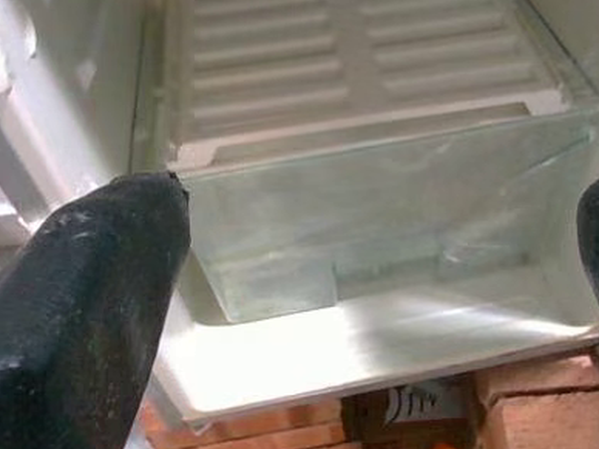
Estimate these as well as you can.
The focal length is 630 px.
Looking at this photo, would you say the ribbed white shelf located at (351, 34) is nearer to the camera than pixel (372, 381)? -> Yes.
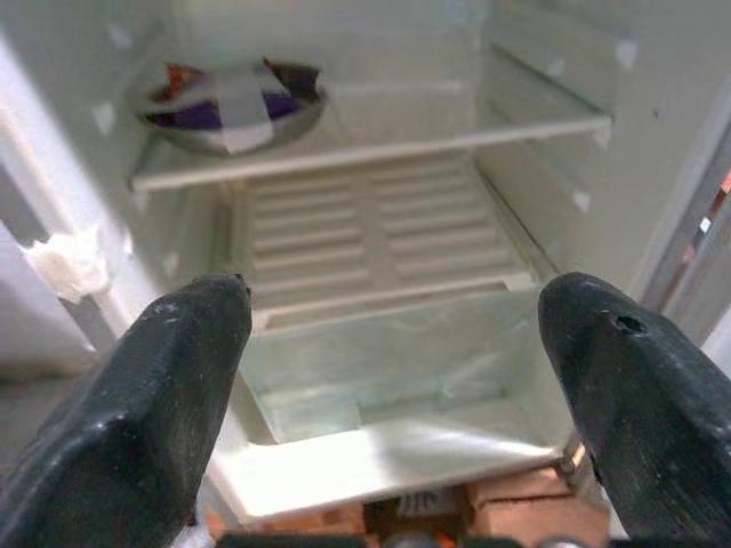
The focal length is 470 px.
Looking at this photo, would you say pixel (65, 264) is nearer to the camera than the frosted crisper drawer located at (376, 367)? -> Yes.
